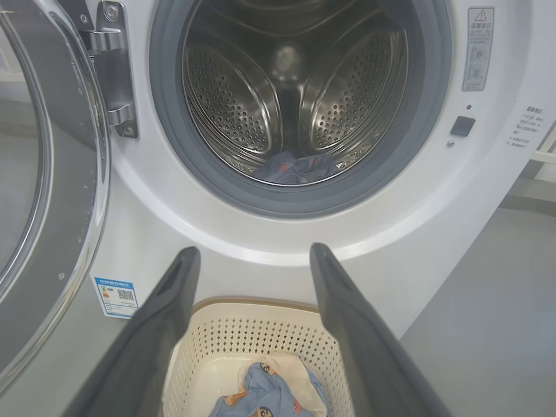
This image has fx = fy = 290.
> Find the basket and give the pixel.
x=240, y=339
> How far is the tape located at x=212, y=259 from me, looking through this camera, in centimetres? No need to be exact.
Tape not visible
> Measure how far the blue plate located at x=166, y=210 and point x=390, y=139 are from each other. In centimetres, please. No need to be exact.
Can't see any blue plate
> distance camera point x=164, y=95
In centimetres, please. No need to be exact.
About 32 cm
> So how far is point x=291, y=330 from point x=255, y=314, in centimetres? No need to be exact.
About 8 cm
